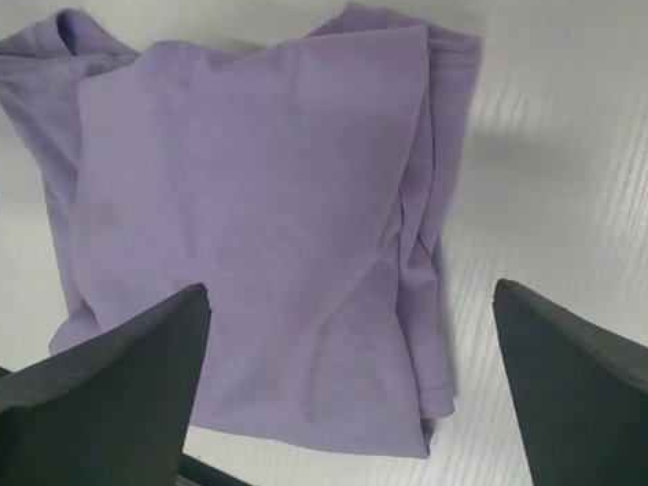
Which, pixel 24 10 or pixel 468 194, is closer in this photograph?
pixel 468 194

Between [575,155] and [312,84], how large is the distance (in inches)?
4.93

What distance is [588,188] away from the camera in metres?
0.237

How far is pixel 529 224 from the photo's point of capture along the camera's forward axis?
0.821ft

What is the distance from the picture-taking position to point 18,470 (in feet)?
0.222

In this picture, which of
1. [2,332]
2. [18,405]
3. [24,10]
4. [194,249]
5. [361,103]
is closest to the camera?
[18,405]

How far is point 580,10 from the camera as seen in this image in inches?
8.85

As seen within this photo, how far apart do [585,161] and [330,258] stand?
12.8 cm

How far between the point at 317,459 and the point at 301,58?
9.11 inches

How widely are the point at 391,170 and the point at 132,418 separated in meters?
0.166

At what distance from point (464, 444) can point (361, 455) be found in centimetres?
5.7

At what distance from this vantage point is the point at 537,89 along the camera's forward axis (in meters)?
0.238

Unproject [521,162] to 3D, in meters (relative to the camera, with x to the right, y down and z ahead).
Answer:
(0.094, -0.038, 0.246)

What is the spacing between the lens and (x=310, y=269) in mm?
265

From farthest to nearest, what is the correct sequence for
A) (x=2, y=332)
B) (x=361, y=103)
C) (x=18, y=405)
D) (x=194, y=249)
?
(x=2, y=332) > (x=194, y=249) > (x=361, y=103) > (x=18, y=405)

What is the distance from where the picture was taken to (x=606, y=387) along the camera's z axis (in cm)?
8.1

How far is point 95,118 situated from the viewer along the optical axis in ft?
0.964

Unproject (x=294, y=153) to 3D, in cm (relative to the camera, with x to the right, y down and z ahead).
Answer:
(-1.4, -4.2, 24.7)

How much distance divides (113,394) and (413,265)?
186mm

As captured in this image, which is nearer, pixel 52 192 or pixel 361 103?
pixel 361 103

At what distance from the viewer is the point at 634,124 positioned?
8.84 inches

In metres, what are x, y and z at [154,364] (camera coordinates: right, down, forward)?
(-0.034, 0.025, 0.110)

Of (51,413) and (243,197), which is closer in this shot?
(51,413)
